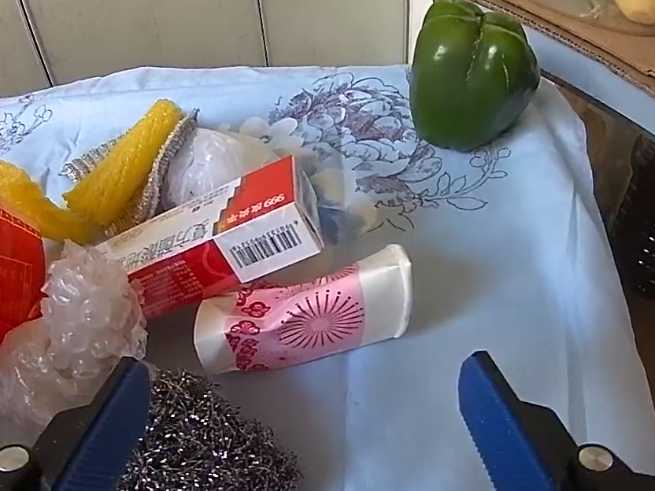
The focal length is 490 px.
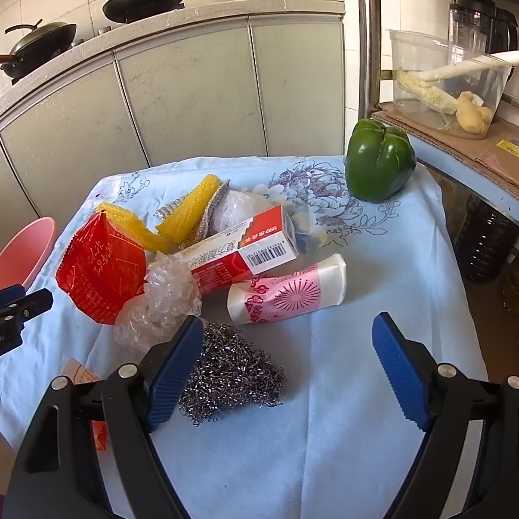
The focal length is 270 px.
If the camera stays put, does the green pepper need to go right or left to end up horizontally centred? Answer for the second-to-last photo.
left
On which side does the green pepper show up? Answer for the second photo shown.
right
